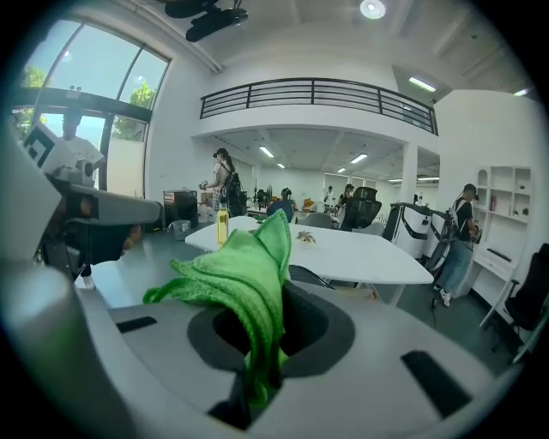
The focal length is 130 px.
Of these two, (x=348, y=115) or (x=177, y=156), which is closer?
(x=348, y=115)

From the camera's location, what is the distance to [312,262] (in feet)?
1.492

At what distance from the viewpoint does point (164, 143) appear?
7.003ft

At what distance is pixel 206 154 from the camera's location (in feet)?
11.278

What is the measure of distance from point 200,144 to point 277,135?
2204 millimetres

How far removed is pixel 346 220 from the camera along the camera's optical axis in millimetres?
1503

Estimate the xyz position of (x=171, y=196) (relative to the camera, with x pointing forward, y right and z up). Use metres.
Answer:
(2.147, -2.026, 0.412)

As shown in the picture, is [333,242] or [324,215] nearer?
[333,242]

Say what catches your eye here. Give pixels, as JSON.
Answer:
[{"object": "cloth", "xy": [244, 283]}]

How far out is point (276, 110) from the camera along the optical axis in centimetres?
213.0

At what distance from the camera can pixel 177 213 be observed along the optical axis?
88.08 inches

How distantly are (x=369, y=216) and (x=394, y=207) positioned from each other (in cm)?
87.6

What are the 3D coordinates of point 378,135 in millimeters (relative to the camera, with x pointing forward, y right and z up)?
(1787, 1956, 1554)

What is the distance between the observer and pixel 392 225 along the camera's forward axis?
1.702m

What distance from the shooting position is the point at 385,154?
2.885 metres

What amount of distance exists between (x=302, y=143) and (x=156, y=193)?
4038 mm

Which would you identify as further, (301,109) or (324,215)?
(301,109)

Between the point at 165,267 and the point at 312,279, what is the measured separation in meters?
1.860
